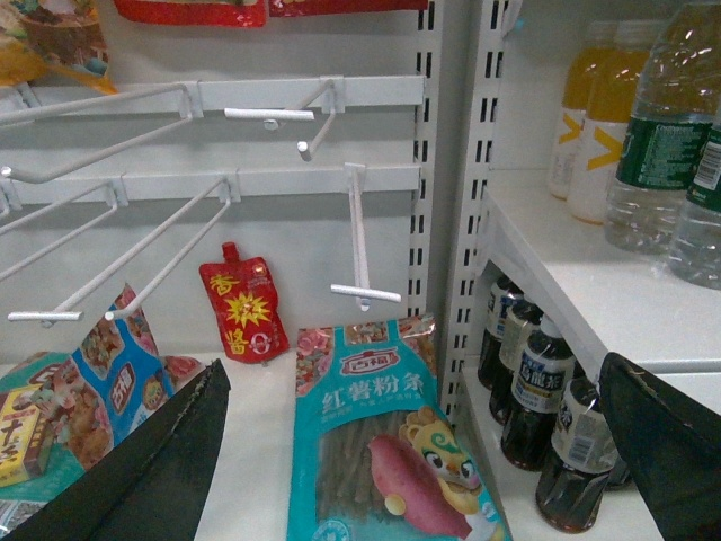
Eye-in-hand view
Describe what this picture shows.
Mostly empty white store shelving with hanging hooks holds a few food packets on the left and bottled drinks on the right, with dark gripper fingers at the lower edges.

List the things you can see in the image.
Teal food packets, a red spouted pouch, a small yellow box, dark bottles, clear bottles with green labels, orange-yellow bottles, red packaging at the top, white hooks and shelves, and black gripper fingers.

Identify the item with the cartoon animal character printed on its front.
It is a teal packet of sweet potato noodles.

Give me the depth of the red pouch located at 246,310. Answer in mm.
619

